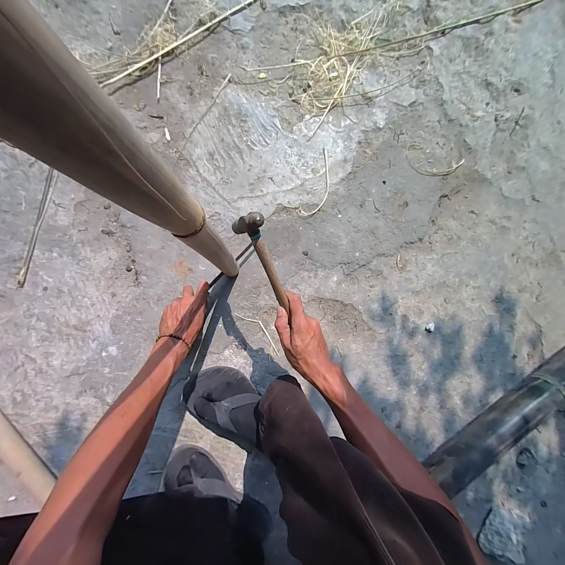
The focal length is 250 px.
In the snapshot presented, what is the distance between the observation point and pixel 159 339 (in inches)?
17.63

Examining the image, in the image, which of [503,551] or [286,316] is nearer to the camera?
[286,316]

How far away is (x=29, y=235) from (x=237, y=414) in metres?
0.59

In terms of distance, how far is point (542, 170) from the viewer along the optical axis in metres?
0.74

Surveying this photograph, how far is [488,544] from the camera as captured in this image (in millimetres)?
627

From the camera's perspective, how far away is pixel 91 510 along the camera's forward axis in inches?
9.41

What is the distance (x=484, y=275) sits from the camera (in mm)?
690

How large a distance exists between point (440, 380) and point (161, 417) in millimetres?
704

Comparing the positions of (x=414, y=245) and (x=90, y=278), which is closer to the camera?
(x=90, y=278)

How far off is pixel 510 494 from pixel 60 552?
1019 mm

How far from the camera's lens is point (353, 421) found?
0.35m

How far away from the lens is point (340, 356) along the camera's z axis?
2.047 ft

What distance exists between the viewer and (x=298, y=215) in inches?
24.55

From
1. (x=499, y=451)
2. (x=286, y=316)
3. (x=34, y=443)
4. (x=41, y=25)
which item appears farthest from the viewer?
(x=499, y=451)

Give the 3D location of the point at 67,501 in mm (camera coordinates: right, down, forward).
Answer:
(-208, 212, 238)

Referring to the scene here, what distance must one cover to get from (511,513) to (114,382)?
1.06m

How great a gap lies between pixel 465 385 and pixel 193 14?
47.20 inches

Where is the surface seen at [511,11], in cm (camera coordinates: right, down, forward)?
(71.4, -84.8, 76.8)

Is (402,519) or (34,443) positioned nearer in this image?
(402,519)

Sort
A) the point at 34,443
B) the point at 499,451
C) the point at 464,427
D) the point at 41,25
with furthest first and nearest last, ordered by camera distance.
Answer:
1. the point at 464,427
2. the point at 499,451
3. the point at 34,443
4. the point at 41,25

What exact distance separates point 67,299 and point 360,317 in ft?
2.25

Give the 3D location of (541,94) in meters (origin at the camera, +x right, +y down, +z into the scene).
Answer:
(0.794, -0.577, 0.754)

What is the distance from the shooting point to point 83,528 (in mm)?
228
